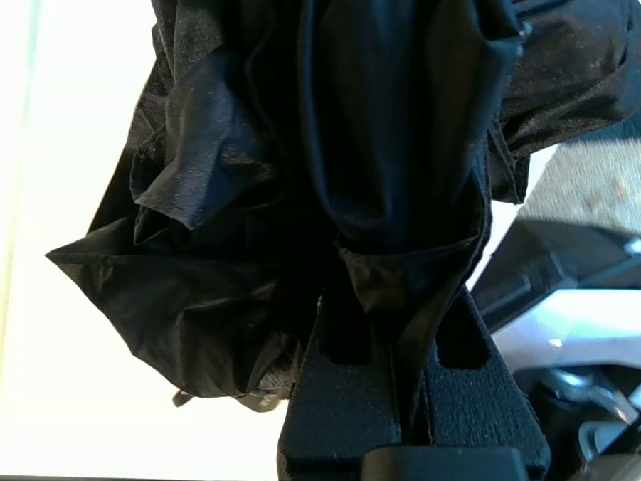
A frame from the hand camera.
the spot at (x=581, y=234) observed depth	23.0 inches
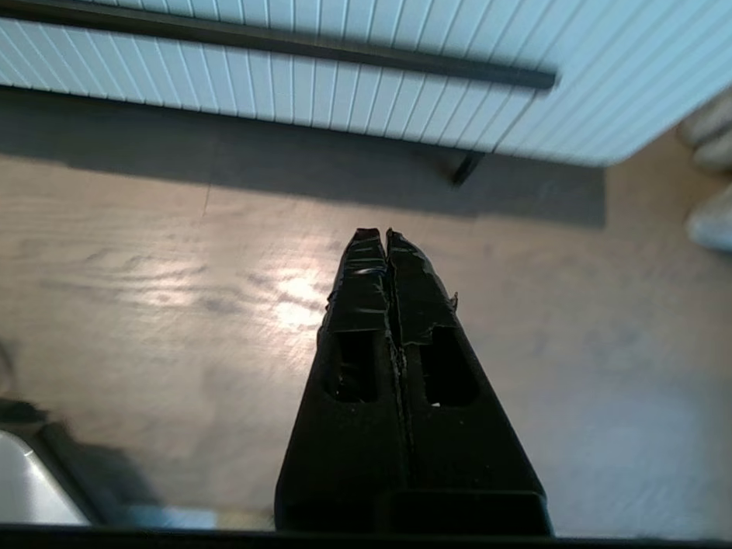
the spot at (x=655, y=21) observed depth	14.9 inches
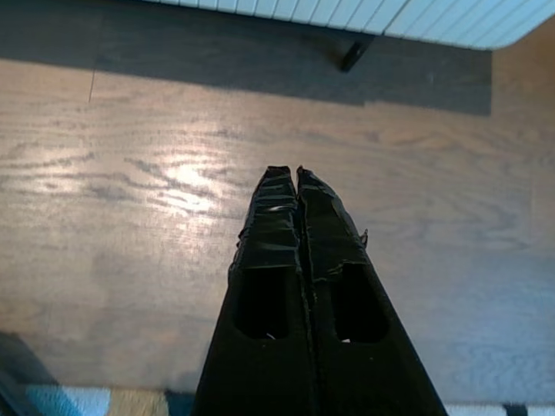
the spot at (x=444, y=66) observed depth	28.0 inches
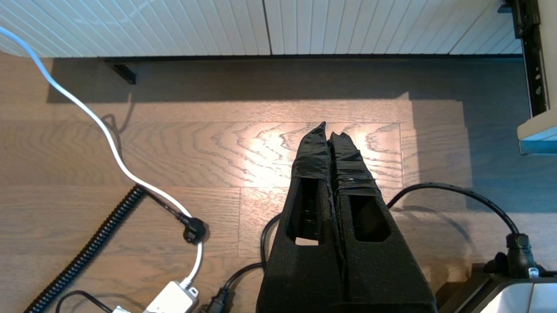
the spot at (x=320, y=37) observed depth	20.5 inches
